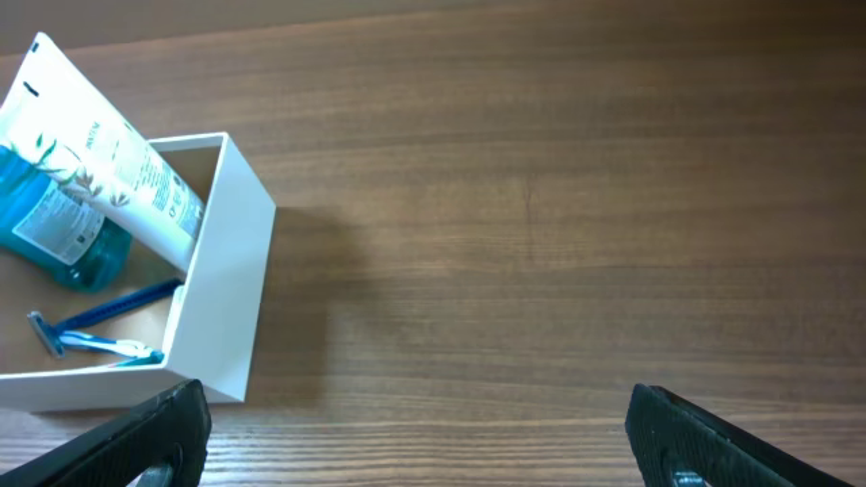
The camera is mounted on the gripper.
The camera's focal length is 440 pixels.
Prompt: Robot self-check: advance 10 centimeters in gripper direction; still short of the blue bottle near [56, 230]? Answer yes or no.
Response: yes

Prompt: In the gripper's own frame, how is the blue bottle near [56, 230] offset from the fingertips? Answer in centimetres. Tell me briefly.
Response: Shift 29.9 centimeters left, 6.4 centimeters down and 24.5 centimeters forward.

